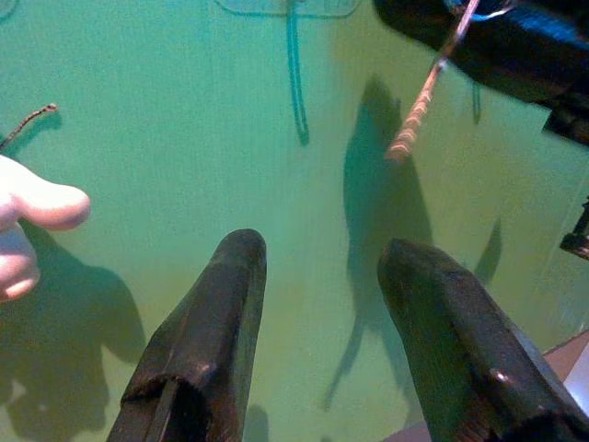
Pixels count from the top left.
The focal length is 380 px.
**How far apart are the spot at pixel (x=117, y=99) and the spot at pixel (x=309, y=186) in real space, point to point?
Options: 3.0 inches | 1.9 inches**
3.0 inches

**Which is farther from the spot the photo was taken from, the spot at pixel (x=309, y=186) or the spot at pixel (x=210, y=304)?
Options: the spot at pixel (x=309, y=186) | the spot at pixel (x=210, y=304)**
the spot at pixel (x=309, y=186)

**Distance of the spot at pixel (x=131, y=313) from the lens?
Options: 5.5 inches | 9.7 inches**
5.5 inches

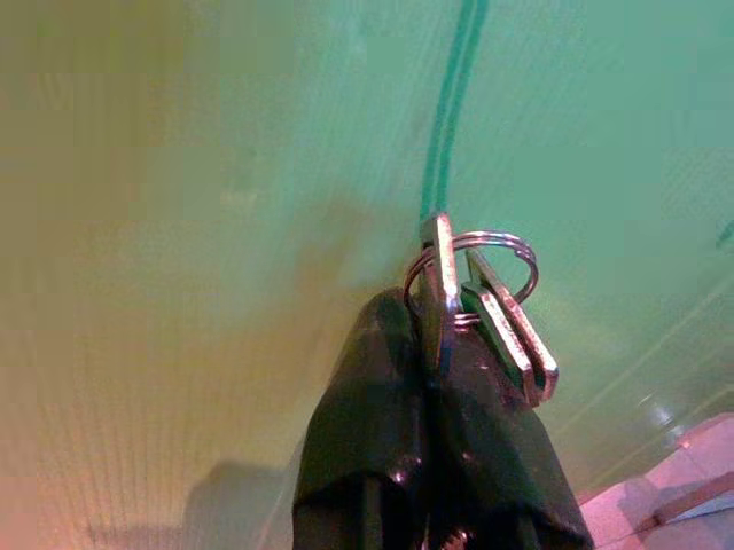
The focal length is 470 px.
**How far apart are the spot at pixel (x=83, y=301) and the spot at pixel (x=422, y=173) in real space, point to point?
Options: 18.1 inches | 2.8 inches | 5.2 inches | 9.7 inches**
2.8 inches

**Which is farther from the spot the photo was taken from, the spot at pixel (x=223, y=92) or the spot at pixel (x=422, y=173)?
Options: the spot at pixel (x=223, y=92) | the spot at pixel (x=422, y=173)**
the spot at pixel (x=422, y=173)

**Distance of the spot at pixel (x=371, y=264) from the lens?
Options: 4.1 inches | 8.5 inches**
4.1 inches

